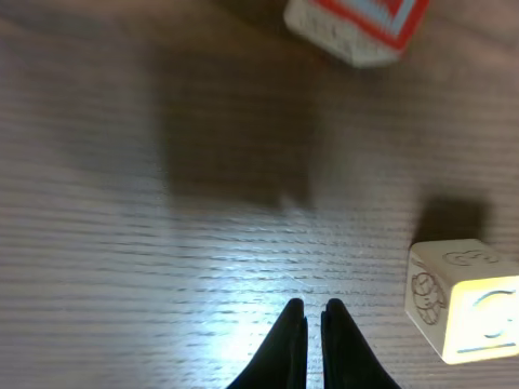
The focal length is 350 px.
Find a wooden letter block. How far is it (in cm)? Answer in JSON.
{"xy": [470, 287], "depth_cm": 10.7}
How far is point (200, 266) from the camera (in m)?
0.121
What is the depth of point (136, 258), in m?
0.117
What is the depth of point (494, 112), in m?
0.127
